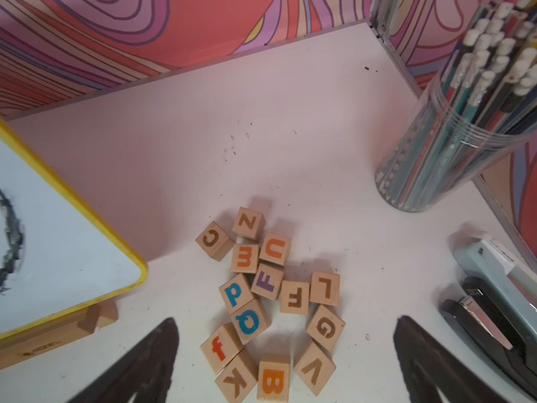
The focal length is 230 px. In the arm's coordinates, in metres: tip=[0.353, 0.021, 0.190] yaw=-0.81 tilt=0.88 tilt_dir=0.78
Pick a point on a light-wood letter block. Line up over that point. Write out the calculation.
Light-wood letter block: pixel (314, 367)
Going straight down, the gripper lands at: (296, 316)
Gap right in the image: about 0.018 m
Gap up in the image: about -0.041 m
Image right, in the arm's axes = (cos(yaw), sin(yaw)) = (cos(-0.81), sin(-0.81)) = (0.689, -0.724)
Image up, in the arm's axes = (-sin(yaw), cos(yaw)) = (0.724, 0.689)
Move = gap right * image right + gap up * image up = 0.018 * (0.689, -0.724) + (-0.041) * (0.724, 0.689) = (-0.017, -0.041) m
Goal = tip + move = (0.353, 0.021) + (-0.017, -0.041) = (0.336, -0.020) m
Distance to move = sqrt((-0.017)^2 + (-0.041)^2) = 0.044 m
Lined up already (within 0.02 m)? 0.044 >= 0.02, so no
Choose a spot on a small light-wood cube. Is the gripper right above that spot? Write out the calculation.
Small light-wood cube: pixel (216, 242)
Going straight down, the gripper lands at: (296, 316)
Gap right in the image: about -0.093 m
Gap up in the image: about 0.072 m
Image right, in the arm's axes = (cos(yaw), sin(yaw)) = (cos(-0.81), sin(-0.81)) = (0.689, -0.724)
Image up, in the arm's axes = (-sin(yaw), cos(yaw)) = (0.724, 0.689)
Move = gap right * image right + gap up * image up = -0.093 * (0.689, -0.724) + 0.072 * (0.724, 0.689) = (-0.012, 0.117) m
Goal = tip + move = (0.353, 0.021) + (-0.012, 0.117) = (0.341, 0.138) m
Distance to move = sqrt((-0.012)^2 + 0.117^2) = 0.118 m
Lined up (within 0.02 m)? 0.118 >= 0.02, so no
